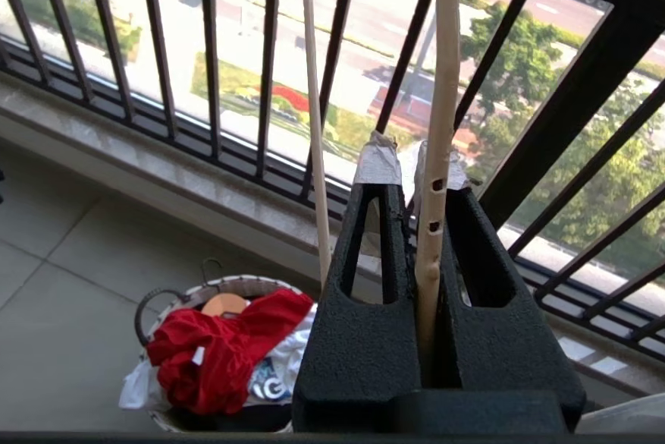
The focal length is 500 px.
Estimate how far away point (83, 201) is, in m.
1.460
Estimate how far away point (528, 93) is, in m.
0.850
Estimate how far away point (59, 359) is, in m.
1.244
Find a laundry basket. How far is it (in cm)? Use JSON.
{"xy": [246, 285], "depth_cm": 109.6}
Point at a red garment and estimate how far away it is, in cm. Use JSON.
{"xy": [206, 388], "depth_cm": 90.1}
